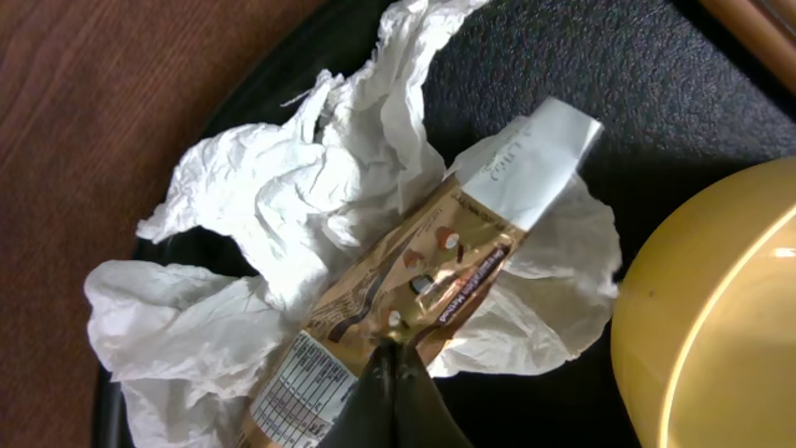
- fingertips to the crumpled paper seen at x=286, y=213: 1.8 inches
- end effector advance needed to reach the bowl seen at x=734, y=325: 1.1 inches
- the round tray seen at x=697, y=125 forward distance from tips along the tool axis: 1.8 inches
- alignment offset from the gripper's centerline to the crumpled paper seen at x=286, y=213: left 1.0 inches and up 1.3 inches
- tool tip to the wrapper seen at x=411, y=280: 0.9 inches
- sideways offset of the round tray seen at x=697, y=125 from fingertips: right 3.4 inches
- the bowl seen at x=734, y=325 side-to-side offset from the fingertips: right 4.2 inches
